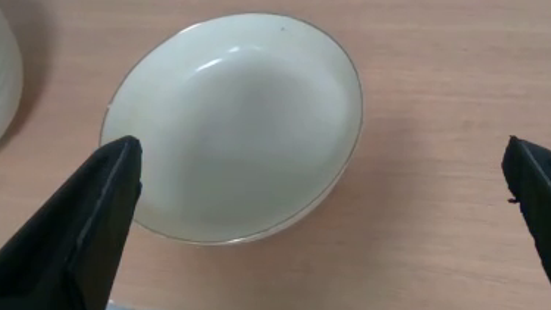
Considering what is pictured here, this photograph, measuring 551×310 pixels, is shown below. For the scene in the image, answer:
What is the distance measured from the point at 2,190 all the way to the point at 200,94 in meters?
0.137

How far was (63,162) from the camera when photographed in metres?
0.305

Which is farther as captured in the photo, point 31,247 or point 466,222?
point 466,222

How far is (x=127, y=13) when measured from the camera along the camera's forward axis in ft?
1.259

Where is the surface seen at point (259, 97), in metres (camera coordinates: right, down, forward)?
(-0.009, -0.036, 0.300)

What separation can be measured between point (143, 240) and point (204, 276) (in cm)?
4.3

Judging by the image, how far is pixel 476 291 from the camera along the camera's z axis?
20.8cm

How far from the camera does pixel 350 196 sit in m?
0.248

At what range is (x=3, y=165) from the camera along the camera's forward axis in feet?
1.032

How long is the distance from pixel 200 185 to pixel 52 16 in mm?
236

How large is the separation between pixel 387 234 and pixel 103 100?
212 mm

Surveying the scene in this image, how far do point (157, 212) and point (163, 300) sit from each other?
0.159ft

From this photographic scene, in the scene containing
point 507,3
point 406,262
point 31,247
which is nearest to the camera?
point 31,247

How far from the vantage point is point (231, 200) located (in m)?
0.260

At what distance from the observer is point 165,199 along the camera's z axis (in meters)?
0.269

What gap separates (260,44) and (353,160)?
9.6 cm

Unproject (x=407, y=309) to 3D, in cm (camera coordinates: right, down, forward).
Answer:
(5.9, 6.9, 21.0)

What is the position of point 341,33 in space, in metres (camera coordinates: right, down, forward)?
(0.045, -0.081, 0.319)

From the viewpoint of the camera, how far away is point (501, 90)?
0.266 meters

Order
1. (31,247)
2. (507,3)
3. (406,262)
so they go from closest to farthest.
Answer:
(31,247), (406,262), (507,3)

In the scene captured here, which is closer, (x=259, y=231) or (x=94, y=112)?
(x=259, y=231)

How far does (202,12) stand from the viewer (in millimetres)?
364

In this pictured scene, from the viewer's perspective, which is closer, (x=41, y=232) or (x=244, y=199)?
(x=41, y=232)
